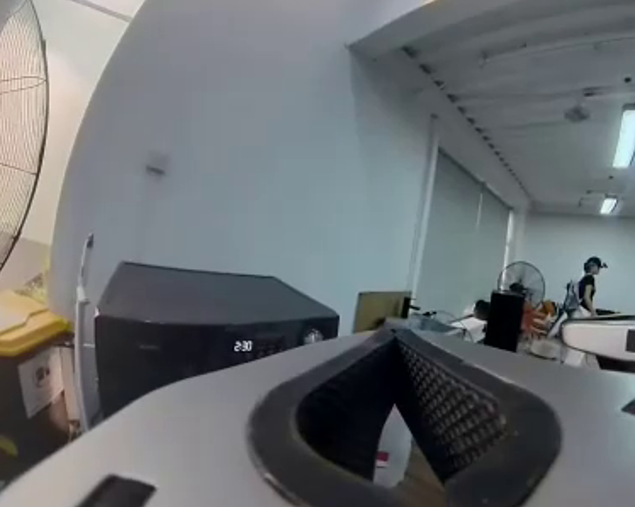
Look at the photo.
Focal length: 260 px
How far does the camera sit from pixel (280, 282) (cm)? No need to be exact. Its depth is about 116 cm.
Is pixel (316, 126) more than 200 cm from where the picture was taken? no
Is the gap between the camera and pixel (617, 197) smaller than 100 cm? no
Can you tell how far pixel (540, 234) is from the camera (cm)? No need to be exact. That's 439 cm.
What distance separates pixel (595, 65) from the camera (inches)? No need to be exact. Looks like 34 in.
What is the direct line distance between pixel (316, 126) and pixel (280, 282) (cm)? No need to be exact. About 97 cm, straight-line.
